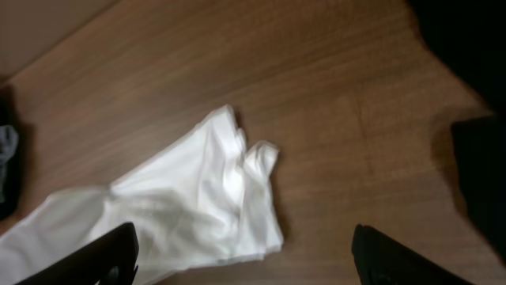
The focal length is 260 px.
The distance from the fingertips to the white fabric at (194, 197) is 0.269 m.
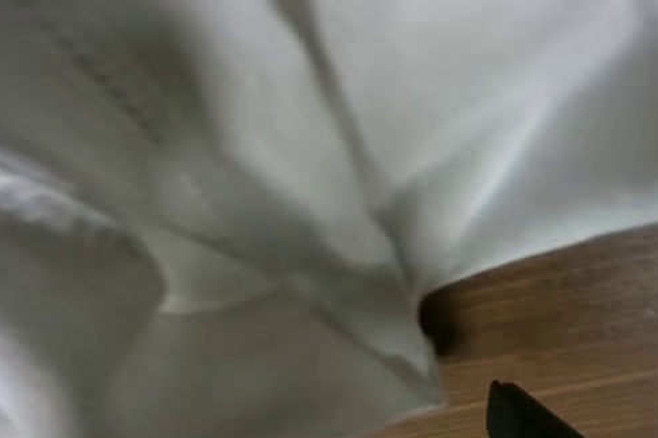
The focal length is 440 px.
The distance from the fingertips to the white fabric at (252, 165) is 0.057 m.
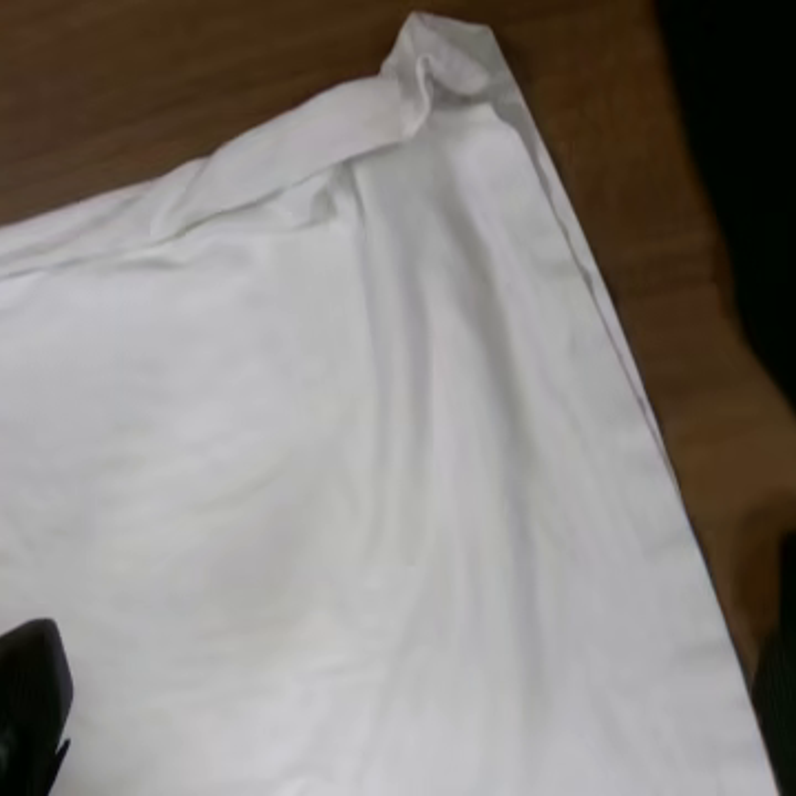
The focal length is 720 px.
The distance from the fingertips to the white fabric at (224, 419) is 0.262 m.
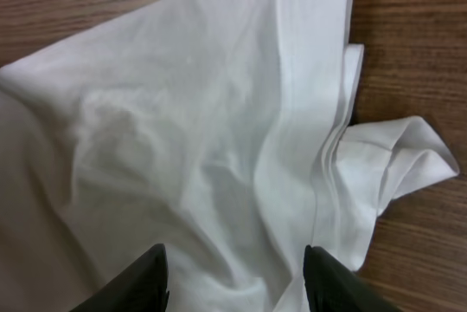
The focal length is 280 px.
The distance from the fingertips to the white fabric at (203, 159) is 0.079 m.
